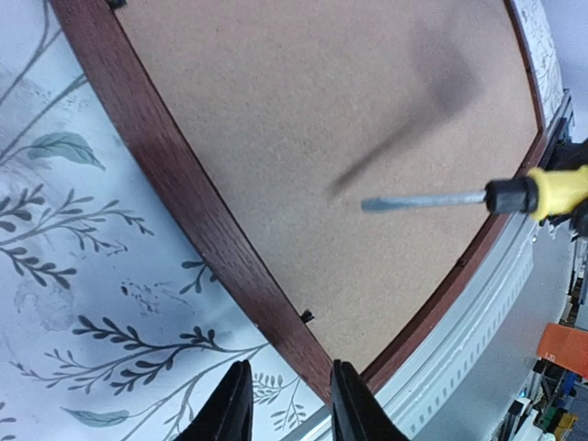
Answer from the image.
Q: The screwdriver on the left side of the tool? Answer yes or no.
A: No.
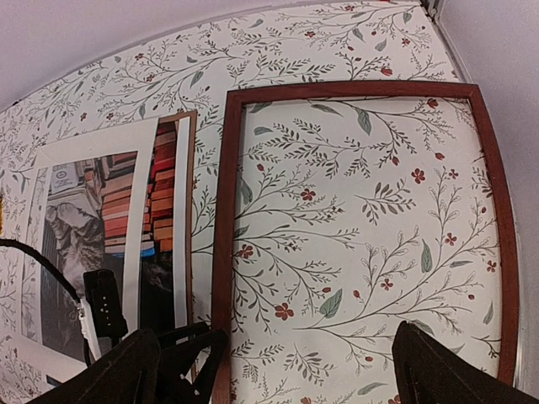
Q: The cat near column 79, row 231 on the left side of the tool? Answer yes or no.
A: Yes.
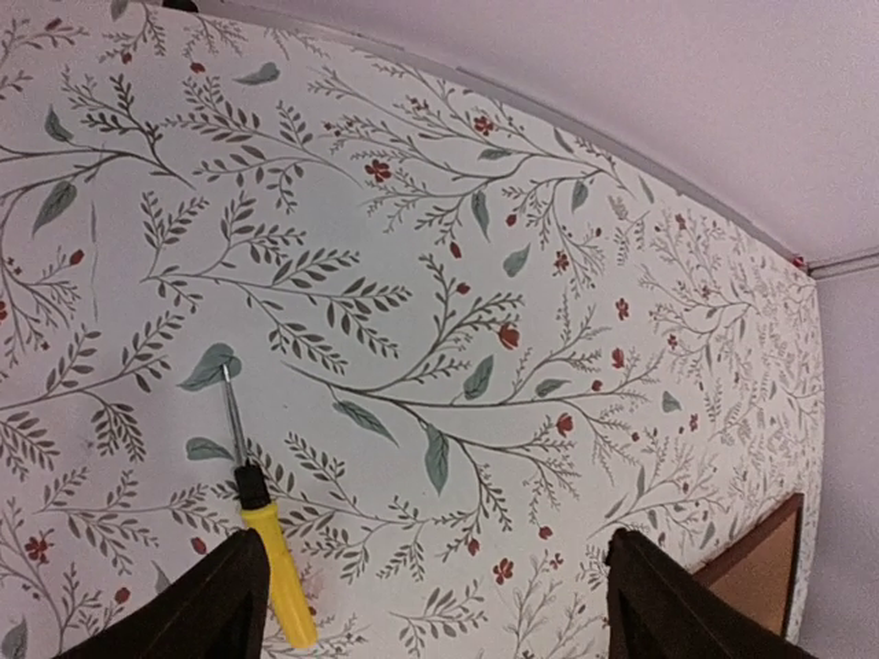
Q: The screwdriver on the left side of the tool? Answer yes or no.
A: Yes.
